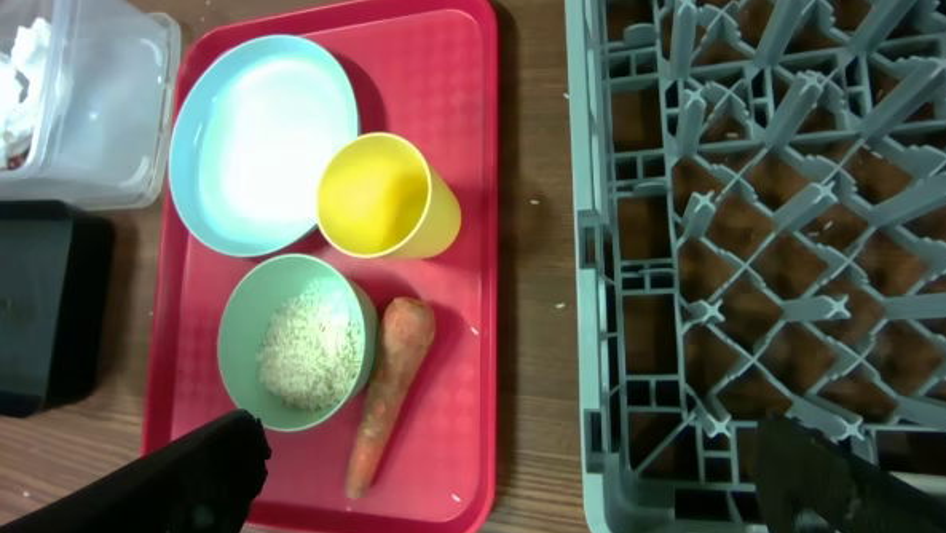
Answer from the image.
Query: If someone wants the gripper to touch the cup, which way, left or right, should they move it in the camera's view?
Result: left
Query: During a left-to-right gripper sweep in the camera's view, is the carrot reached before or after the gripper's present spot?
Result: before
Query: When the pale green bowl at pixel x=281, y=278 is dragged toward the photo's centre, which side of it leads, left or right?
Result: right
